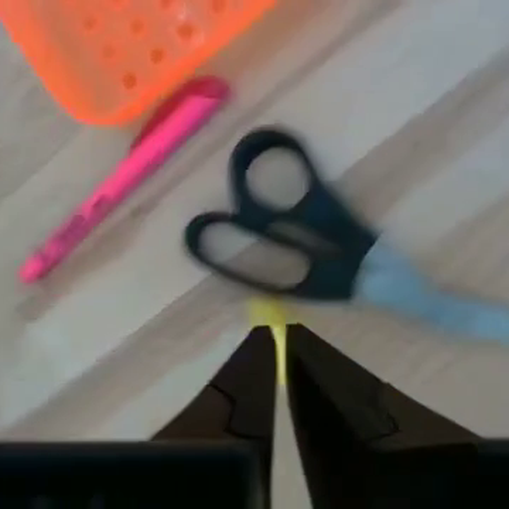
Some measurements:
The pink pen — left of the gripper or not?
Yes.
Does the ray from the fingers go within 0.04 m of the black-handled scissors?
Yes.
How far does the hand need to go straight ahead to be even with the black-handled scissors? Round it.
0.10 m.
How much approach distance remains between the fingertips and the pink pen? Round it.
0.13 m.
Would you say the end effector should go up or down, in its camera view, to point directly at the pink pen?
Up.
